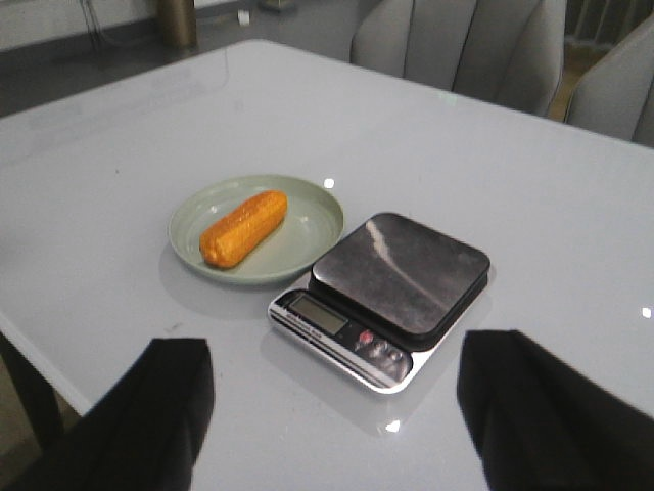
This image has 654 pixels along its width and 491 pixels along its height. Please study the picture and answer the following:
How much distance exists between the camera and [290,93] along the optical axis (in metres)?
0.949

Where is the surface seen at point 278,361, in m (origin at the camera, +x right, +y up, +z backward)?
(-0.040, -0.113, -0.444)

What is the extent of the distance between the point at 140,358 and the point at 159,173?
638 millimetres

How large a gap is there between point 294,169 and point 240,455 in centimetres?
43.3

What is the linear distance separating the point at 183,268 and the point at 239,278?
0.293 ft

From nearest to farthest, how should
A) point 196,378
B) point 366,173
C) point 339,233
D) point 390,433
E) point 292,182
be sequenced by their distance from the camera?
point 196,378
point 390,433
point 339,233
point 292,182
point 366,173

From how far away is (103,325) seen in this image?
47.6 cm

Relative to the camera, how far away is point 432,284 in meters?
0.468

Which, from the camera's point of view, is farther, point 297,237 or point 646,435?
point 297,237

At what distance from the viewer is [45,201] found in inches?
25.34

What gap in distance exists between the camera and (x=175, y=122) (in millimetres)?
838

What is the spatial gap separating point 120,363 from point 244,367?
10.9 centimetres

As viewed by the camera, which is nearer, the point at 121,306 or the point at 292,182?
the point at 121,306

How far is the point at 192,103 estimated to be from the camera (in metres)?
0.902

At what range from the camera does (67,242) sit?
0.577 meters

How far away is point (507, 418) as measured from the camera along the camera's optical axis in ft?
0.296

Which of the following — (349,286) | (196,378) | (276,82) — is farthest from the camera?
(276,82)

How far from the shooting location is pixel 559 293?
519mm

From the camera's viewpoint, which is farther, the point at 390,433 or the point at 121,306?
the point at 121,306

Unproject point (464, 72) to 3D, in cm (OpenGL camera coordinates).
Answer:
(33.5, 38.5, -120.8)

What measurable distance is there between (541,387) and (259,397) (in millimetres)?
350

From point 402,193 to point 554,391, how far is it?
1.936 ft

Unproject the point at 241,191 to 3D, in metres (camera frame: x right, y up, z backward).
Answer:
(-0.105, 0.053, -0.639)
